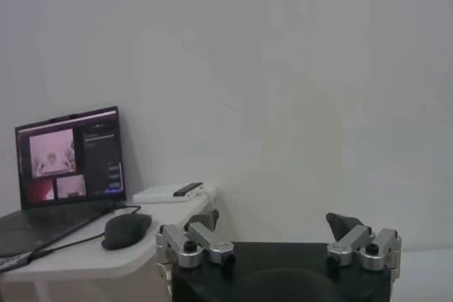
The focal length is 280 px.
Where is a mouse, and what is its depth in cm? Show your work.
Position in the image: (128, 231)
Edge pixels: (104, 236), (151, 223)
Span in the image = √((151 - 104)² + (236 - 223)²) = 49 px
Actual span ≈ 7.9 cm
Distance from the camera = focal length × actual span / span in the image = 280 × 7.9 / 49 = 45.1 cm
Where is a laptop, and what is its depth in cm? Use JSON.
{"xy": [70, 157], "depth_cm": 75.2}
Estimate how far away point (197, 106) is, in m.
0.695
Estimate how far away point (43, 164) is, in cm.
77.3
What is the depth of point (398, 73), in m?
0.589
